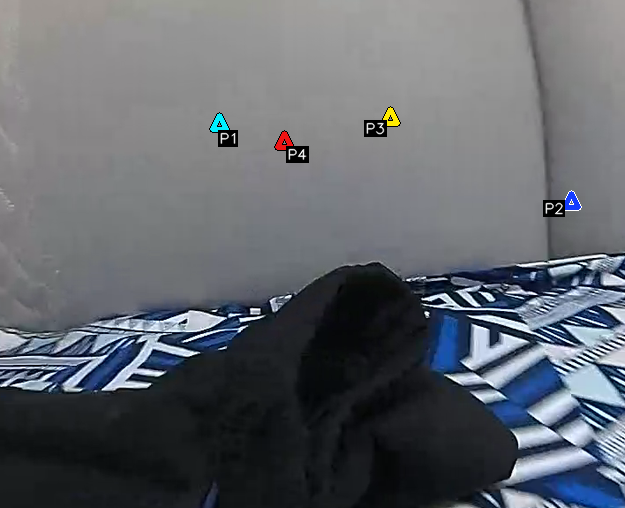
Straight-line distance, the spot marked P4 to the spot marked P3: 6 cm.
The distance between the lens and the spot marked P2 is 34 cm.
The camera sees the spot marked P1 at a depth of 34 cm.
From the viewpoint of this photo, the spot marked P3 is 34 cm away.
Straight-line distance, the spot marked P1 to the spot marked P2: 19 cm.
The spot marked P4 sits 34 cm from the camera.
